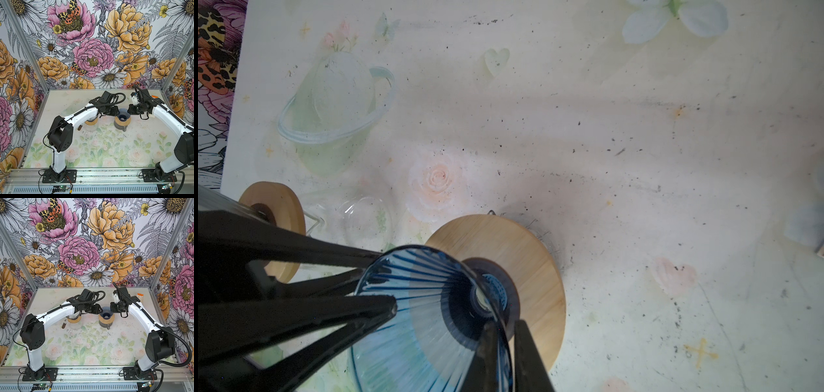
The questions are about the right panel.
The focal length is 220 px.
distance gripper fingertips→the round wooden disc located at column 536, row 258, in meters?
The distance separating the round wooden disc located at column 536, row 258 from the fingertips is 0.058m.
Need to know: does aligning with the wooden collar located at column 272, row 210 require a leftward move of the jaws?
yes
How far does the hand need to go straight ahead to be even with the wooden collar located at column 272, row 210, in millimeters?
The approach-axis offset between the TCP and the wooden collar located at column 272, row 210 is 129mm.
